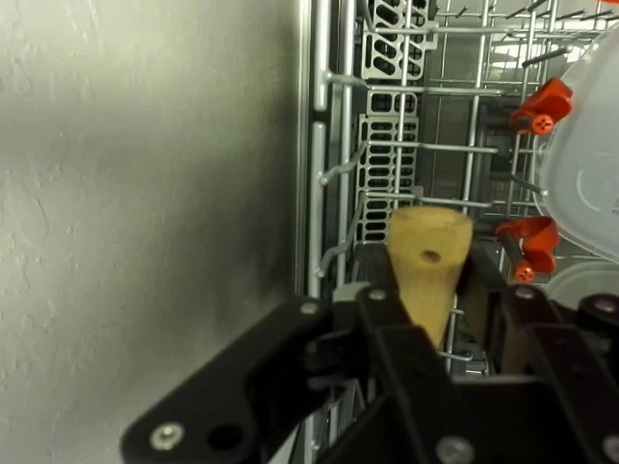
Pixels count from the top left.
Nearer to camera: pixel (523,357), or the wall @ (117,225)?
pixel (523,357)
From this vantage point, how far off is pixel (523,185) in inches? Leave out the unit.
11.9
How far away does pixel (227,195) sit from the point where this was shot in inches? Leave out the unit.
16.9
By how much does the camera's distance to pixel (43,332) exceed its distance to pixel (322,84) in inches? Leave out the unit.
1.9
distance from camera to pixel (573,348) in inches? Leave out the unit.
3.7
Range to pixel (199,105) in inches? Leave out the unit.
14.3
